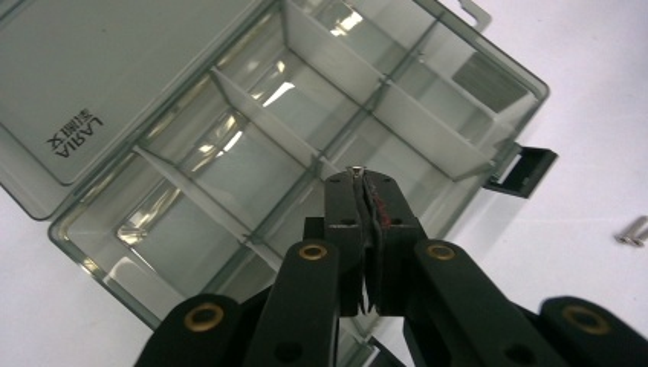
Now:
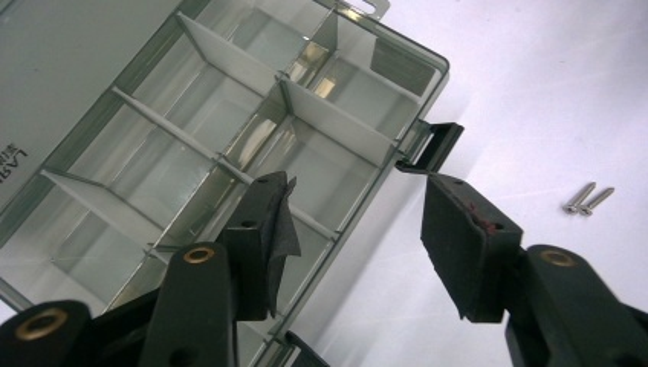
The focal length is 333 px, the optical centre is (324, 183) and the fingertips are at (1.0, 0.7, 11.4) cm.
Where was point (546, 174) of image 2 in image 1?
[603, 203]
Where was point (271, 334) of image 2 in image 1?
[361, 335]
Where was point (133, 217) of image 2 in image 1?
[210, 202]
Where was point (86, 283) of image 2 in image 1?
[149, 259]
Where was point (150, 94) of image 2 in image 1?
[231, 66]
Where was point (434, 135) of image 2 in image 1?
[522, 157]
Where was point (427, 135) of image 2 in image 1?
[513, 156]
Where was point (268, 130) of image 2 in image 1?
[350, 129]
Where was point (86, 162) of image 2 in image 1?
[159, 137]
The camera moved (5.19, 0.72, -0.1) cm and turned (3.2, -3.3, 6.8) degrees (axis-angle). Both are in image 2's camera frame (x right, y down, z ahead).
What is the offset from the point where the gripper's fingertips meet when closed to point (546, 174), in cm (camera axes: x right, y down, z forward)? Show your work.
Match in image 1: (603, 203)
Lens distortion: small
With the camera's turn undone = (603, 203) rotated by (-3.2, 3.3, -6.8) degrees = (640, 187)
Parallax in x = 640 − 546 = 94 px
Pixels from centre = 640 − 324 = 316 px
Depth = (focal length × move right − pixels from centre × move ahead) / parallax = (333 × 5.19 − 316 × (-0.1)) / 94 = (1728.27 − (-31.6)) / 94 = 1759.87 / 94 = 18.7 cm
Right of the camera = (x − centre x) × depth / focal length = (546 − 324) × 18.7 / 333 = 12.5 cm
Down from the camera = (y − centre y) × depth / focal length = (174 − 183) × 18.7 / 333 = -0.5 cm
Offset = (right, down, depth) − fingertips = (12.5, -0.5, 18.7) − (1.0, 0.7, 11.4) = (11.5, -1.2, 7.3) cm
Would closing now pinch that exact spot? no
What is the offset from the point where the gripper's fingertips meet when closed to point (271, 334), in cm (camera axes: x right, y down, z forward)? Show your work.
Match in image 1: (361, 335)
Lens distortion: small
With the camera's turn undone = (361, 335) rotated by (-3.2, 3.3, -6.8) degrees = (401, 353)
Parallax in x = 401 − 271 = 130 px
Pixels from centre = 401 − 324 = 77 px
Depth = (focal length × move right − pixels from centre × move ahead) / parallax = (333 × 5.19 − 77 × (-0.1)) / 130 = (1728.27 − (-7.7)) / 130 = 1735.97 / 130 = 13.4 cm
Right of the camera = (x − centre x) × depth / focal length = (271 − 324) × 13.4 / 333 = -2.1 cm
Down from the camera = (y − centre y) × depth / focal length = (334 − 183) × 13.4 / 333 = 6.1 cm
Offset = (right, down, depth) − fingertips = (-2.1, 6.1, 13.4) − (1.0, 0.7, 11.4) = (-3.1, 5.4, 2.0) cm
Would closing now pinch that exact spot? no
